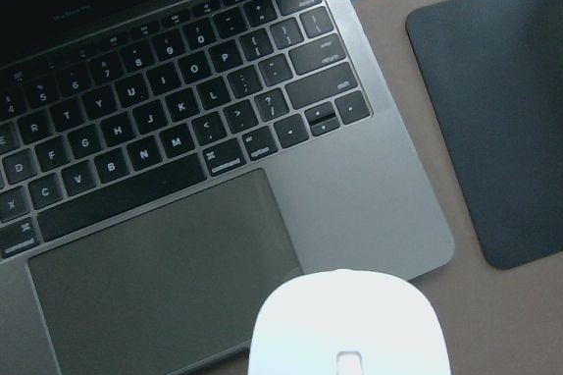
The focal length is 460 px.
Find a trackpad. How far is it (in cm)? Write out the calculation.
Pixel: (149, 297)
Opposite edges: (50, 336), (290, 242)
Apparent size = sqrt((290 - 50)^2 + (336 - 242)^2) = 258 px
True size ≈ 13.8 cm
Distance = focal length * true size / apparent size = 460 * 13.8 / 258 = 24.6 cm
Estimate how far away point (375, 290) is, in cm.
12.6
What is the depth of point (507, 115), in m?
0.278
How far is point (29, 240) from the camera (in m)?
0.251
